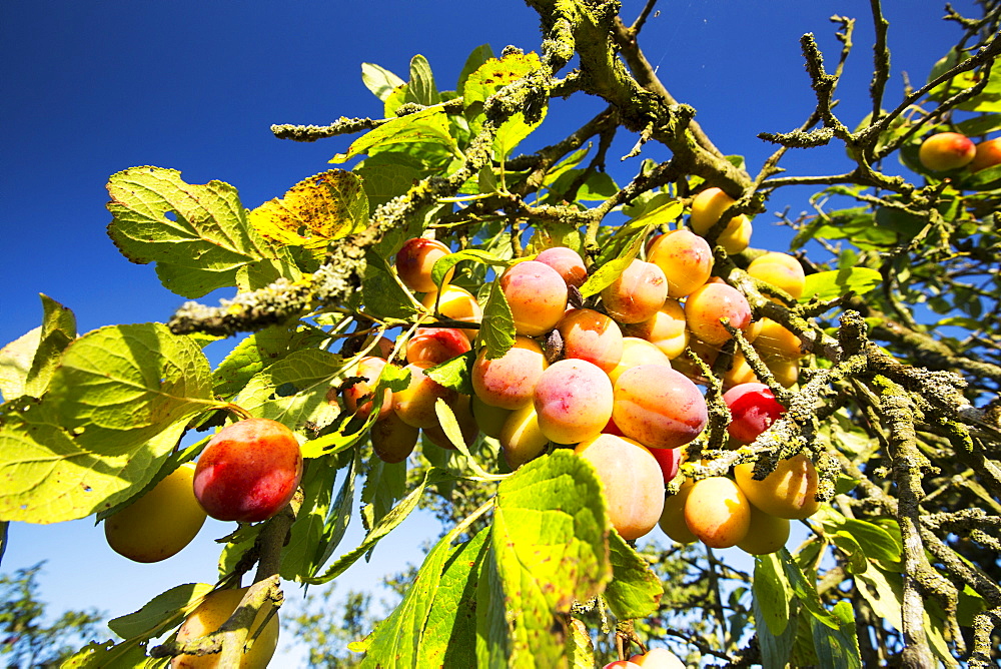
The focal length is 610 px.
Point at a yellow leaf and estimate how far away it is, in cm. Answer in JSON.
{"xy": [314, 211], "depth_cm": 23.2}
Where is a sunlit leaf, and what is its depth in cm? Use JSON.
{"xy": [190, 231], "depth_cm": 25.0}
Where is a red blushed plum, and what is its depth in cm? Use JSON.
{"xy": [248, 471], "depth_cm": 21.7}
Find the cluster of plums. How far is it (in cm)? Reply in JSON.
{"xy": [593, 361], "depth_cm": 25.2}
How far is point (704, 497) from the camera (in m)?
0.260
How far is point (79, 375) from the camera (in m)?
0.186
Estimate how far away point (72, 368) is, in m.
0.184
